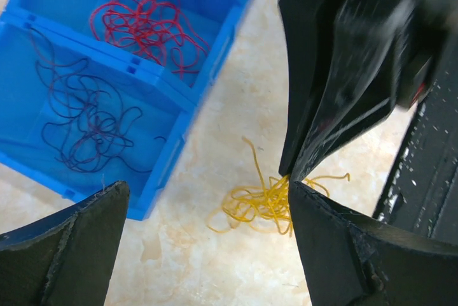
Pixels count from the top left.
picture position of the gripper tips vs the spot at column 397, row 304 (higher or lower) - higher
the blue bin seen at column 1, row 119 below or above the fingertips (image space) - above
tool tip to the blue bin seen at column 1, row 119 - 34 cm
